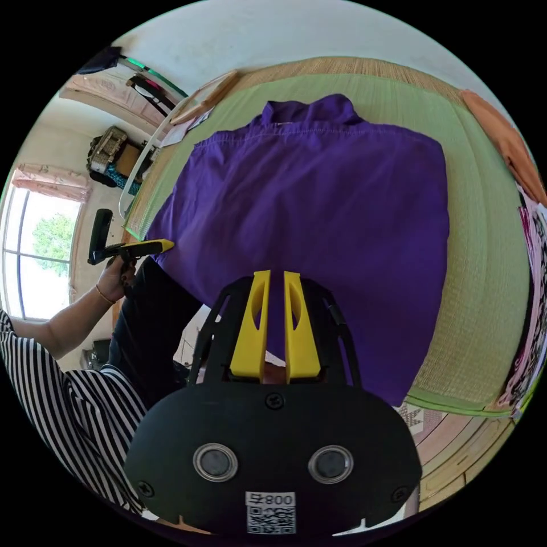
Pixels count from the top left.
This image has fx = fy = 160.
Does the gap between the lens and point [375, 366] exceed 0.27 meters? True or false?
False
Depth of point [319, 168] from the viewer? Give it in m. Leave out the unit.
0.224
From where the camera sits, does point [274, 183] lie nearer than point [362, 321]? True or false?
False
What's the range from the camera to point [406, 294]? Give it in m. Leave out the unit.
0.175
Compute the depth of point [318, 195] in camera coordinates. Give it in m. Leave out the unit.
0.226
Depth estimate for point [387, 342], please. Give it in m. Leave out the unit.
0.178
